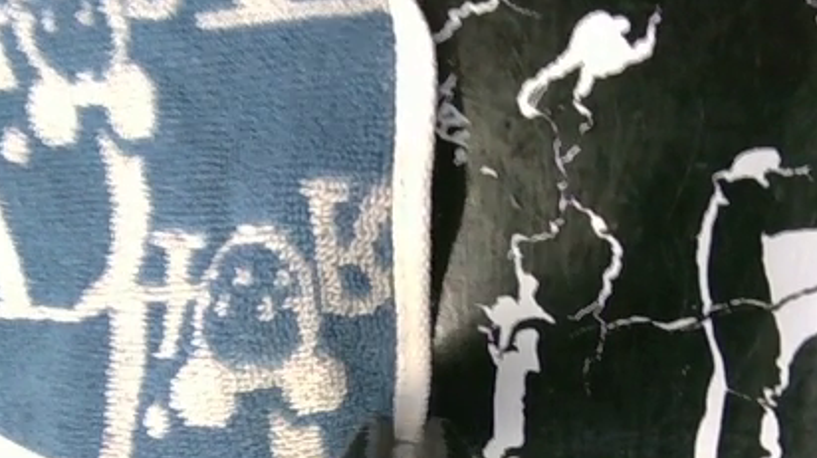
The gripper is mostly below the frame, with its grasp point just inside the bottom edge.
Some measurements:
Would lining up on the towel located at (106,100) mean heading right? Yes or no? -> No.
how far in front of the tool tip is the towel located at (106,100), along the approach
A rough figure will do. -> 5 centimeters.
